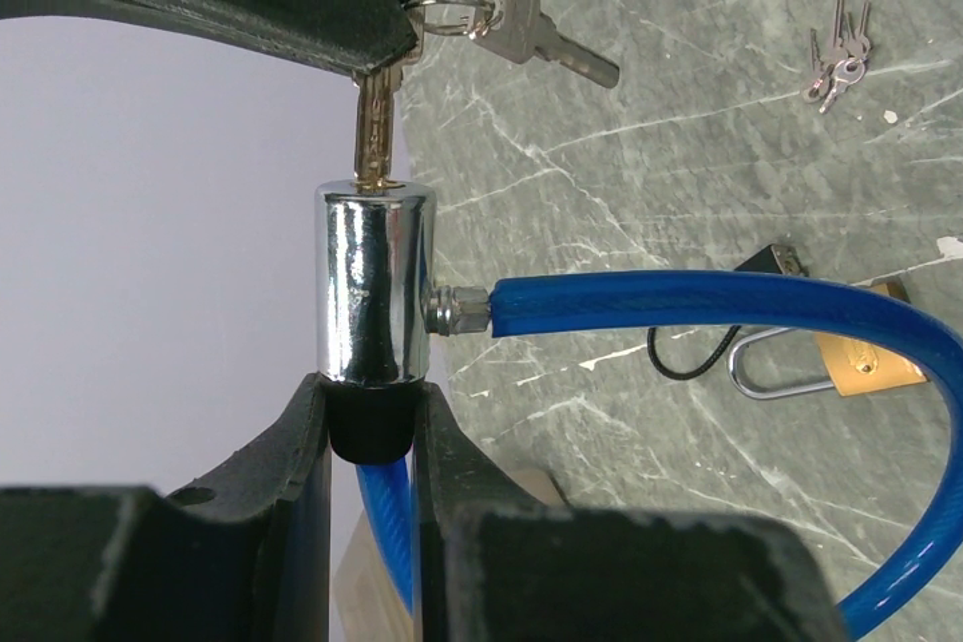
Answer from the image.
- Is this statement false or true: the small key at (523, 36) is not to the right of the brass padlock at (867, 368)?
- True.
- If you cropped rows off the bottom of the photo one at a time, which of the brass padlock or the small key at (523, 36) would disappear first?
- The brass padlock.
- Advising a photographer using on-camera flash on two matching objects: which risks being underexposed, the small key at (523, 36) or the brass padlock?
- The brass padlock.
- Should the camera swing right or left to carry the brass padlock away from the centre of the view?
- Left.
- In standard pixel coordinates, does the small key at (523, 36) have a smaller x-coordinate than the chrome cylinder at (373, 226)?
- No.
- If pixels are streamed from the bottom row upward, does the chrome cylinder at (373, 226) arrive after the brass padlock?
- Yes.
